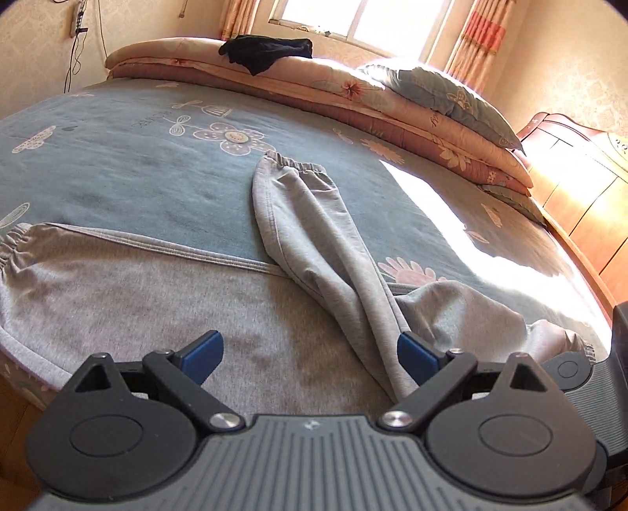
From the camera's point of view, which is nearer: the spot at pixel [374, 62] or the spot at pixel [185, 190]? spot at pixel [185, 190]
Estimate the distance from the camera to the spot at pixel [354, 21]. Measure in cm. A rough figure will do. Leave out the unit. 191
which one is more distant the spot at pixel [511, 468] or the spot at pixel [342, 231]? spot at pixel [342, 231]
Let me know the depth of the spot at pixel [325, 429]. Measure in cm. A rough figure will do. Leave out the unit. 6
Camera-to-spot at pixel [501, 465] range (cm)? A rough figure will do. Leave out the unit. 4
